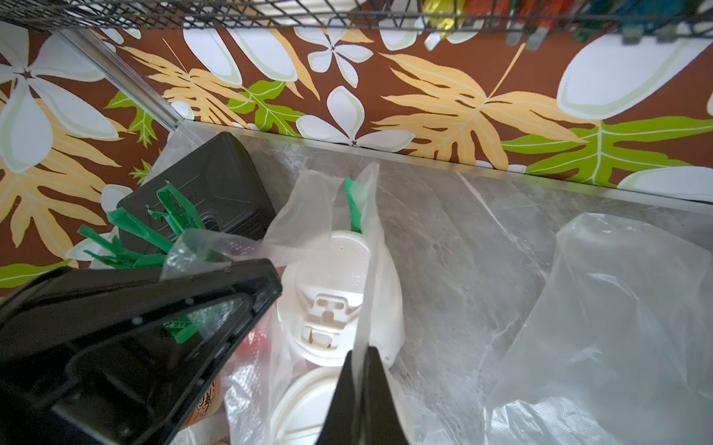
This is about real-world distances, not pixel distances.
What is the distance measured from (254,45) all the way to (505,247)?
0.426 m

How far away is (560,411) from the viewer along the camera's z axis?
0.216m

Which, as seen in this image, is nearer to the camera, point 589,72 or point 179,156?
point 589,72

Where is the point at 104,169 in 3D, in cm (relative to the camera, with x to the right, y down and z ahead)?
(-52.4, -10.2, 52.3)

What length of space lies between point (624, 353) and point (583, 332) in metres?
0.031

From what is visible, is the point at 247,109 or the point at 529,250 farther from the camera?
the point at 247,109

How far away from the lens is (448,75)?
0.287 metres

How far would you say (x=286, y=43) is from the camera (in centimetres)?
32.6

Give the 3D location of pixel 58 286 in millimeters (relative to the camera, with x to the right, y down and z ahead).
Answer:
(-111, 23, 93)

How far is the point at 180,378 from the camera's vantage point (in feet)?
0.342

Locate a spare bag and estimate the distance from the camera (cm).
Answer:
(598,328), 22.3 cm

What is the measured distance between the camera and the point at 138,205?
16.32 inches

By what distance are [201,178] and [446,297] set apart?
0.405 m

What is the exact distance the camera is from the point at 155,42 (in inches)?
16.19

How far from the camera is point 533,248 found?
12.62 inches

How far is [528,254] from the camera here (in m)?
0.320

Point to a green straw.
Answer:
(352, 208)

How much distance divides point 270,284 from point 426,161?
0.358 meters

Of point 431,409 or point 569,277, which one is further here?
point 431,409
